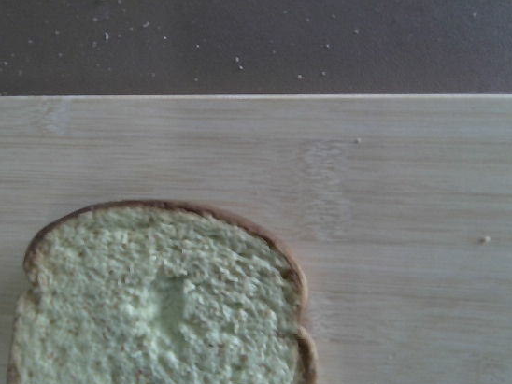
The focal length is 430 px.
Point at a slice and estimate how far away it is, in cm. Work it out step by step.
Pixel: (159, 313)
Endpoints: (16, 316), (300, 316)
Size in the image = 300 - 16 = 284 px
True size ≈ 10.3 cm
Distance from the camera = focal length * true size / size in the image = 430 * 10.3 / 284 = 15.6 cm
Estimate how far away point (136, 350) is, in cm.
15.3
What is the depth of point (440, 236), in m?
0.157
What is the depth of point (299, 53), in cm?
18.1
